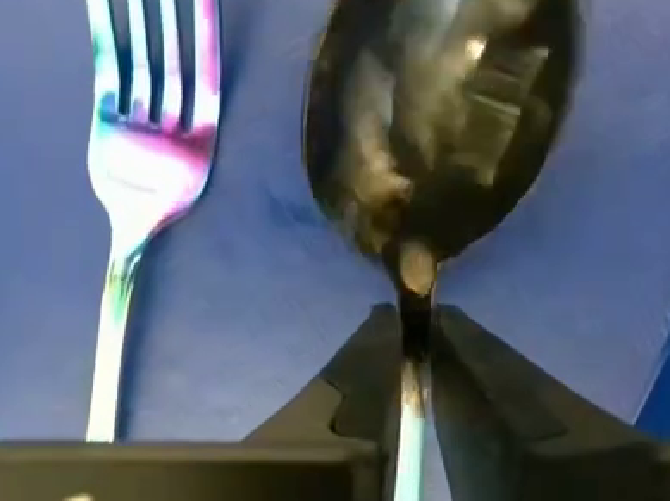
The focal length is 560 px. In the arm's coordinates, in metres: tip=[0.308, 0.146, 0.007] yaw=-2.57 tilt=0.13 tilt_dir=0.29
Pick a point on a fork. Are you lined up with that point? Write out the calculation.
Fork: at (150, 154)
Going straight down, the gripper lands at: (414, 299)
Error right in the picture ≈ -0.053 m
Error up in the picture ≈ 0.032 m
Picture right, in the arm's axes = (cos(yaw), sin(yaw)) = (cos(-2.57), sin(-2.57)) = (-0.841, -0.541)
Picture up, in the arm's axes = (-sin(yaw), cos(yaw)) = (0.541, -0.841)
Move = error right · picture right + error up · picture up = -0.053 · (-0.841, -0.541) + 0.032 · (0.541, -0.841) = (0.062, 0.002) m
Goal = tip + move = (0.308, 0.146) + (0.062, 0.002) = (0.370, 0.148) m
Length of the move = √(0.062² + 0.002²) = 0.062 m
Lined up (within 0.02 m)? 0.062 ≥ 0.02, so no
